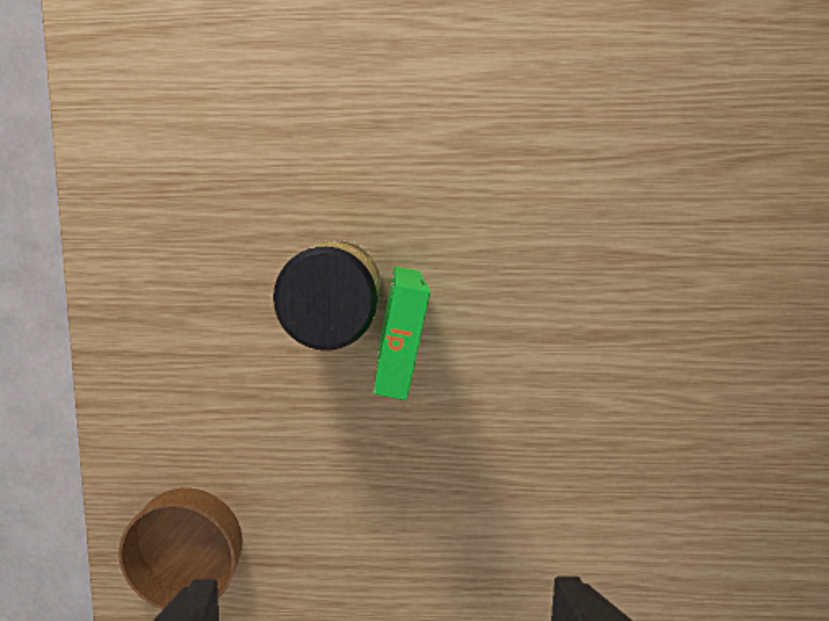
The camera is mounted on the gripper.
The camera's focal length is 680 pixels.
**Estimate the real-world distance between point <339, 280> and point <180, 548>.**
12.3 inches

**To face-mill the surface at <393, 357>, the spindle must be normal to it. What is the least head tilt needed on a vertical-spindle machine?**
0 deg

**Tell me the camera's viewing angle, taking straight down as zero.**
8 deg

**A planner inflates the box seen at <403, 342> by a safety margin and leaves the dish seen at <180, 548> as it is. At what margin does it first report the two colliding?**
7.5 inches

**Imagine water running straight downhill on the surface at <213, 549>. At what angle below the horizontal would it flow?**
0 deg

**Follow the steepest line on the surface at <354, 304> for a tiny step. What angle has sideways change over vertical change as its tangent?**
90 deg

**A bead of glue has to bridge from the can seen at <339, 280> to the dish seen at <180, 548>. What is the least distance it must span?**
7.1 inches

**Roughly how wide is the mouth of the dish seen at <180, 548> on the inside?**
3.6 inches

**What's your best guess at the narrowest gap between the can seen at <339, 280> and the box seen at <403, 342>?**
0.3 inches

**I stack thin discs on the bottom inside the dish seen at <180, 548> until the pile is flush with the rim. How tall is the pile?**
1.3 inches

